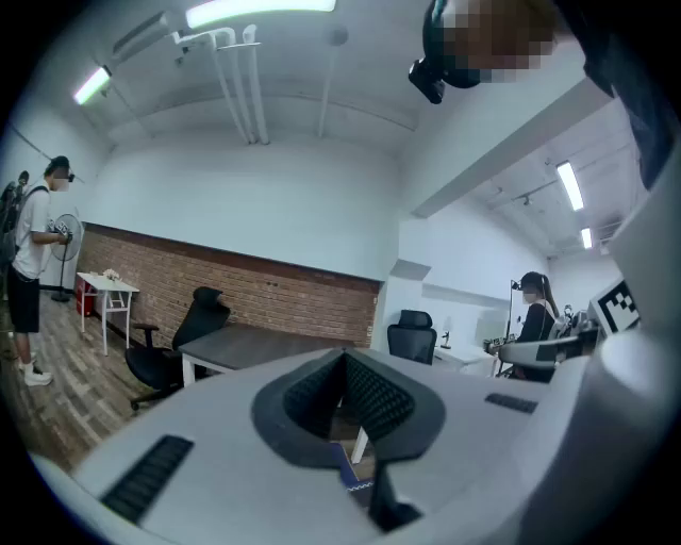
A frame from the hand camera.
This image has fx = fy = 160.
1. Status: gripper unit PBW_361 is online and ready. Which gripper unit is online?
PBW_361
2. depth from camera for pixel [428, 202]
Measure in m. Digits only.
1.25
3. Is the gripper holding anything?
No, the gripper doesn't appear to be holding anything.
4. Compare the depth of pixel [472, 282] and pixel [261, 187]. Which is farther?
pixel [472, 282]
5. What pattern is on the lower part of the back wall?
The lower part of the back wall has a reddish-brown brick pattern.
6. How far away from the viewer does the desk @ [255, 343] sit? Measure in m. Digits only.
1.00
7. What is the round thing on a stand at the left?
A standing fan
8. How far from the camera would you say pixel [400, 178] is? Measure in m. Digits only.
1.69
